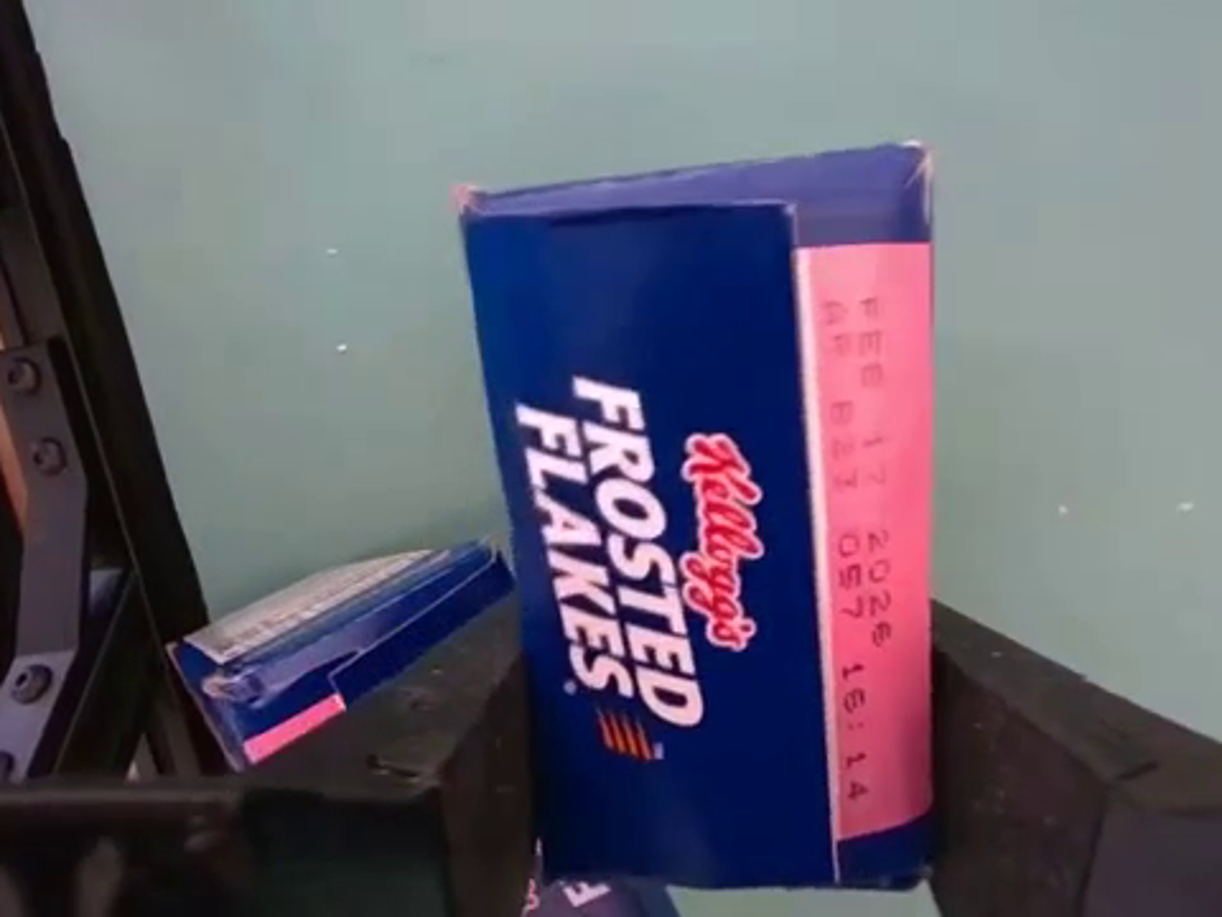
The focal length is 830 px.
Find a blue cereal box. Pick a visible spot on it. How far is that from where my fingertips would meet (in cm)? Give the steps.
Where the fingertips would meet: at (715, 612), depth ≈ 11.0 cm
Blue cereal box: at (701, 296), depth ≈ 6.7 cm
Ahead = object depth − fingertip depth = 6.7 − 11.0 = -4.3 cm
Right of the fingertips ≈ -0.5 cm
Down from the fingertips ≈ -3.3 cm
Straight-line distance = √(ahead² + right² + down²) = √((-4.3)² + (-0.5)² + (-3.3)²) = 5.4 cm
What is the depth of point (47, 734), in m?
0.184
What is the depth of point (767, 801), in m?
0.078
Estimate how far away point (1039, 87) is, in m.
0.173
